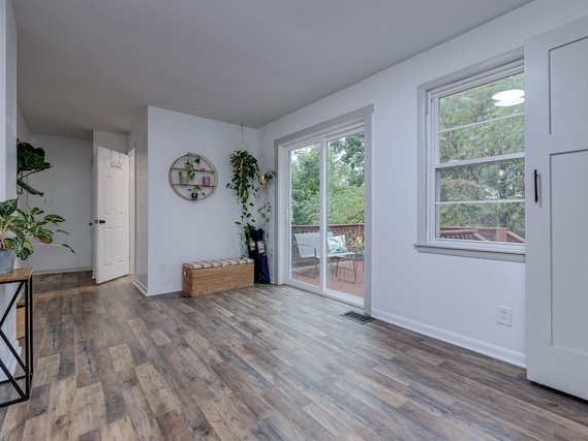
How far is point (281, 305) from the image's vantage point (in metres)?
3.23

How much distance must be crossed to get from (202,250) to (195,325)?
1.58m

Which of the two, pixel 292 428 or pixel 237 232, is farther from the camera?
pixel 237 232

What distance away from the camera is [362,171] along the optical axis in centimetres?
314

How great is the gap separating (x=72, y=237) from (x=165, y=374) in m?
4.62

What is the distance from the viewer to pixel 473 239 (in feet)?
7.35

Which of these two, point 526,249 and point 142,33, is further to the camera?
point 142,33

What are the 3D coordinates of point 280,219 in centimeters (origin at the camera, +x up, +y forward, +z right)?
(1, 413, -20)

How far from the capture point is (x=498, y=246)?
208 cm

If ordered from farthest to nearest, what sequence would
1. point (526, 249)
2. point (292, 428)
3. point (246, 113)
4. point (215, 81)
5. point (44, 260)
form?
point (44, 260) > point (246, 113) > point (215, 81) > point (526, 249) > point (292, 428)

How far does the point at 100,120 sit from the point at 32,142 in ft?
5.72

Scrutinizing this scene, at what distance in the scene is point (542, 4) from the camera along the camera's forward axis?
1839 mm

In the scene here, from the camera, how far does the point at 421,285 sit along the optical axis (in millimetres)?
2484

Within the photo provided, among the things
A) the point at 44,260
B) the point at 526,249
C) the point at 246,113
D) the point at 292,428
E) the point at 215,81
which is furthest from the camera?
the point at 44,260

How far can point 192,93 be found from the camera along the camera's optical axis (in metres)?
3.25

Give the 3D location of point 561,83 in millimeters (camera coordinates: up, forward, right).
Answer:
(783, 1674, 1523)

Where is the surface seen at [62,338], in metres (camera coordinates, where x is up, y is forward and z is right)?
(-0.96, 2.31, -1.89)

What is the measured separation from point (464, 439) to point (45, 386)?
88.2 inches

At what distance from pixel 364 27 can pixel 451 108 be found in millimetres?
955

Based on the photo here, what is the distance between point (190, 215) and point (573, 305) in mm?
3823

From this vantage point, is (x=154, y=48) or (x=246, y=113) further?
(x=246, y=113)

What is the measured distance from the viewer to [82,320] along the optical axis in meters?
2.71

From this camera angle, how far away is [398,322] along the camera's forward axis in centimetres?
262
